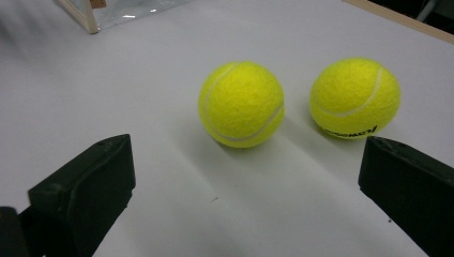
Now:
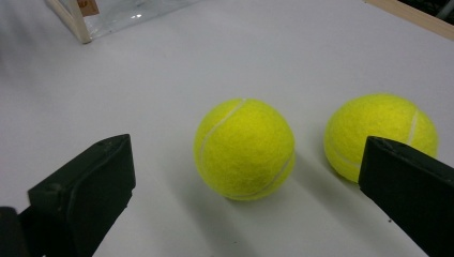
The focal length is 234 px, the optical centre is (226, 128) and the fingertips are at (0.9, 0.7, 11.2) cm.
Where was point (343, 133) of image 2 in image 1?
[323, 89]
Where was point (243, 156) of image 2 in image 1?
[242, 99]
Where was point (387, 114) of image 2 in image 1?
[358, 69]
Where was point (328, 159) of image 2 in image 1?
[312, 116]
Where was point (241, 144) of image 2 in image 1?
[240, 89]
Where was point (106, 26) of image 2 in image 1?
[111, 19]
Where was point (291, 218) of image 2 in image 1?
[283, 166]
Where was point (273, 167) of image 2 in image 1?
[267, 109]
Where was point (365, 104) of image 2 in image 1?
[340, 64]
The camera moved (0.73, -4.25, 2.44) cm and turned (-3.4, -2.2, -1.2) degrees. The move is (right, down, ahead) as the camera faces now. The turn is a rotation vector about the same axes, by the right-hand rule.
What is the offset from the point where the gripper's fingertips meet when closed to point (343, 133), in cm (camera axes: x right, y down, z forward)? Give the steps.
Same point in image 1: (323, 89)
Lens distortion: small
With the camera's turn undone = (323, 89) rotated by (3.4, 2.2, 1.2) degrees = (336, 76)
Shift in y = 76 - 133 = -57 px
Pixels from centre = 76 - 128 = -52 px
Depth = (focal length · move down - pixels from centre · move ahead) / shift = (234 · (-4.25) - (-52) · 2.44) / (-57) = (-994.5 - (-126.88)) / (-57) = -867.62 / (-57) = 15.2 cm
Right of the camera = (x - centre x) · depth / focal length = (343 - 226) · 15.2 / 234 = 7.6 cm
Down from the camera = (y - centre y) · depth / focal length = (133 - 128) · 15.2 / 234 = 0.3 cm
From the fingertips = (right, down, depth) - fingertips = (7.6, 0.3, 15.2) - (0.9, 0.7, 11.2) = (6.7, -0.4, 4.0) cm
Between the fingers? no
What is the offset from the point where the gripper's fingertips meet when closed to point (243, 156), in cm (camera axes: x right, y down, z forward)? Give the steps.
Same point in image 1: (242, 99)
Lens distortion: small
With the camera's turn undone = (242, 99) rotated by (3.4, 2.2, 1.2) degrees = (252, 85)
Shift in y = 85 - 156 = -71 px
Pixels from centre = 85 - 128 = -43 px
Depth = (focal length · move down - pixels from centre · move ahead) / shift = (234 · (-4.25) - (-43) · 2.44) / (-71) = (-994.5 - (-104.92)) / (-71) = -889.58 / (-71) = 12.5 cm
Right of the camera = (x - centre x) · depth / focal length = (243 - 226) · 12.5 / 234 = 0.9 cm
Down from the camera = (y - centre y) · depth / focal length = (156 - 128) · 12.5 / 234 = 1.5 cm
From the fingertips = (right, down, depth) - fingertips = (0.9, 1.5, 12.5) - (0.9, 0.7, 11.2) = (0.0, 0.8, 1.3) cm
Between the fingers? maybe
